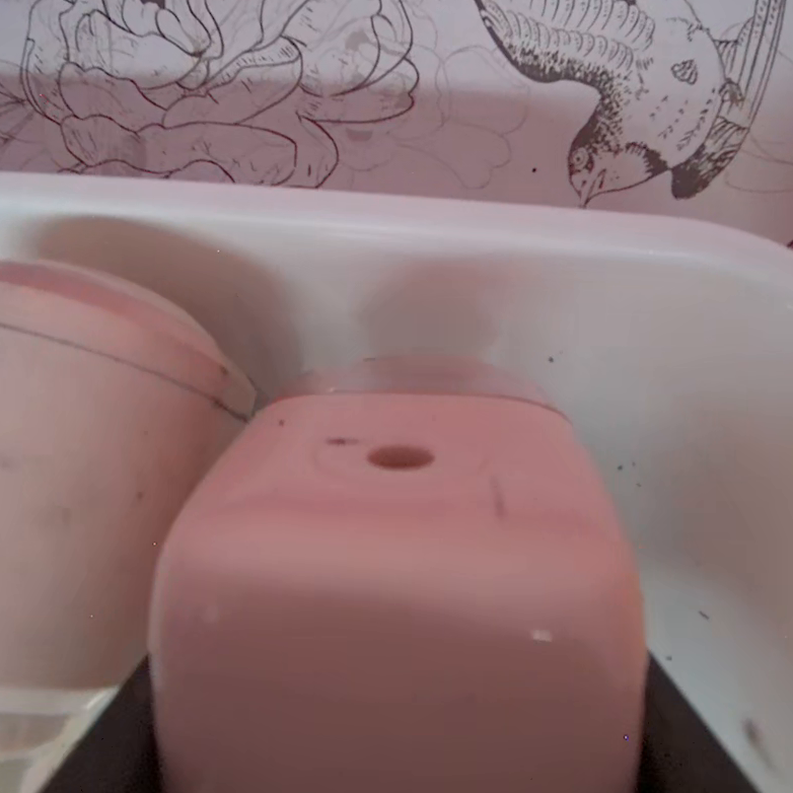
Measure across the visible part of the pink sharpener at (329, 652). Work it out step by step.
Actual span ~ 5.0 cm
Opposite edges: (150, 652), (646, 652)
Span in the image = 646 - 150 = 496 px
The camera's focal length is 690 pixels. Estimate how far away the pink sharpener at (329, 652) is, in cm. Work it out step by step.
Distance from the camera = focal length * actual span / span in the image = 690 * 5.0 / 496 = 7.0 cm
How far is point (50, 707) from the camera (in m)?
0.103
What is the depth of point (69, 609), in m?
0.104
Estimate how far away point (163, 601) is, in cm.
7.0
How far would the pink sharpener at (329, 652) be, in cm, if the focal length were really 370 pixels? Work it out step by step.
Distance from the camera = focal length * actual span / span in the image = 370 * 5.0 / 496 = 3.7 cm
